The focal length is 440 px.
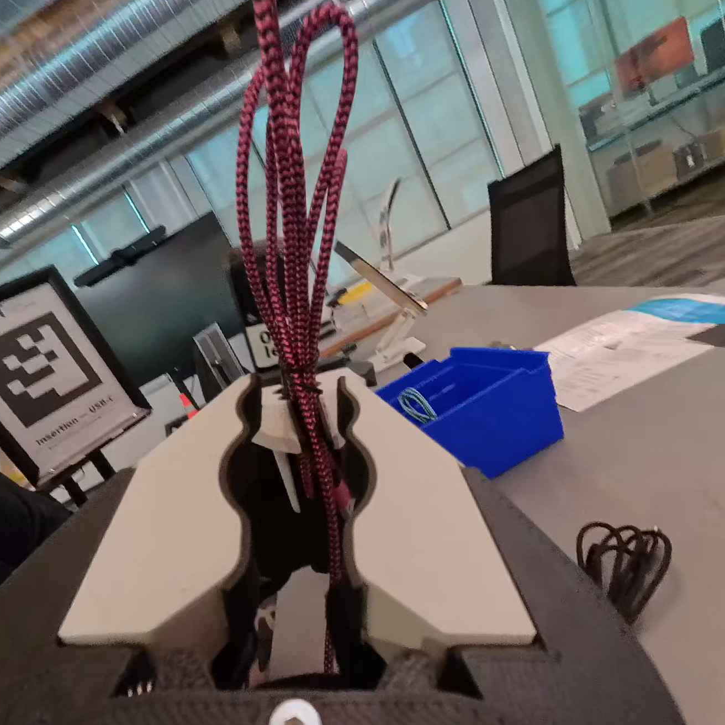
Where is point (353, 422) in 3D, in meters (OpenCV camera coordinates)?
(-0.003, 0.016, 0.113)

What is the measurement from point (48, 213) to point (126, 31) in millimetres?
2114

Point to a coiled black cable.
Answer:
(625, 562)

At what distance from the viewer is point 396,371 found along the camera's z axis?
1215 millimetres

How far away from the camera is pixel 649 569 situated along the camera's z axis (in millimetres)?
322

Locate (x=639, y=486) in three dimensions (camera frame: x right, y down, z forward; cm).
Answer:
(23.2, 11.1, 41.1)

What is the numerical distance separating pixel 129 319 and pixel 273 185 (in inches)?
161.45

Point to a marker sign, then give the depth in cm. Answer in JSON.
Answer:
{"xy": [29, 367], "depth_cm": 69.1}

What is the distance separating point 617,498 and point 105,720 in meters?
0.447

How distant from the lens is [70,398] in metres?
0.728

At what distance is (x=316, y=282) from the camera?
149 mm

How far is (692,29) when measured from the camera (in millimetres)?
4845

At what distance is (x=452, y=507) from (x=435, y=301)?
1908mm

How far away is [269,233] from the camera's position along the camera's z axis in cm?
14.9

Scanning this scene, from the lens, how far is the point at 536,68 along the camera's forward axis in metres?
4.953

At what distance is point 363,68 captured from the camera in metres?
5.047
